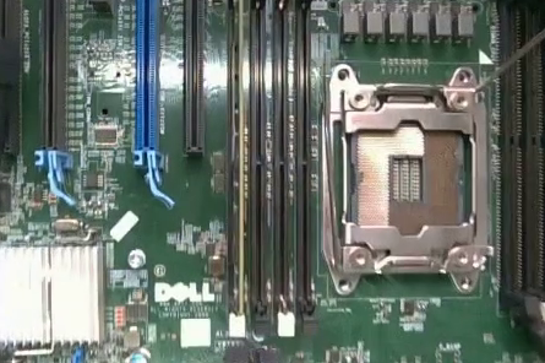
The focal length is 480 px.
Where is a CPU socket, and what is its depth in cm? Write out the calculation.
Location: (405, 179)
Edges: (405, 85), (407, 273)
Apparent span = sqrt((407 - 405)^2 + (273 - 85)^2) = 188 px
Physical span: about 8.4 cm
Distance = focal length * physical span / apparent span = 480 * 8.4 / 188 = 21.4 cm
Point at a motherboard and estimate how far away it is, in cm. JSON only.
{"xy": [192, 236], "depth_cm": 21.5}
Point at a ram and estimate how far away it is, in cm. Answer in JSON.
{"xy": [240, 151], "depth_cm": 21.2}
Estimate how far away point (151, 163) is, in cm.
20.1
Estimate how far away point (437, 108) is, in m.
0.214
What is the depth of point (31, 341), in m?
0.206
